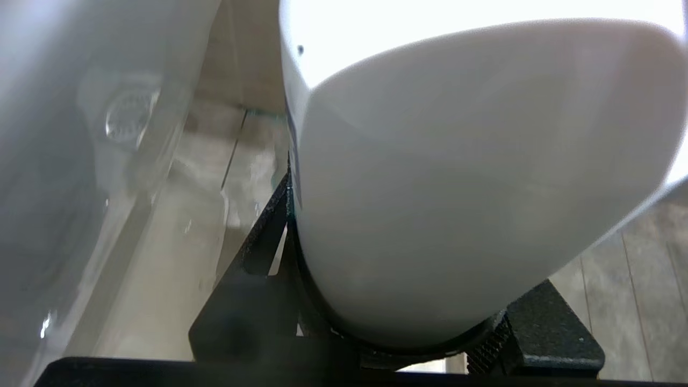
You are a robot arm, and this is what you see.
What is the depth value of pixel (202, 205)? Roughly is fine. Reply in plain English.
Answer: It's about 48 centimeters away.
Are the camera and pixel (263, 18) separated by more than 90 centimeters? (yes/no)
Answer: No
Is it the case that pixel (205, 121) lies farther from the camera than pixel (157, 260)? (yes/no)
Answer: Yes
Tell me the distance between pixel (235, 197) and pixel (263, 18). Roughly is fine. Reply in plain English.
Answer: I'd say 24 centimeters.
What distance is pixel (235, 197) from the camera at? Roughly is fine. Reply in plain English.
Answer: About 50 centimeters from the camera.
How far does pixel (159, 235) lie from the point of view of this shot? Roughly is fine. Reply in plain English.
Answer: Pixel (159, 235) sits about 45 centimeters away.
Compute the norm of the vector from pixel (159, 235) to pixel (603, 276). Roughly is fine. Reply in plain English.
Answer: About 62 centimeters.
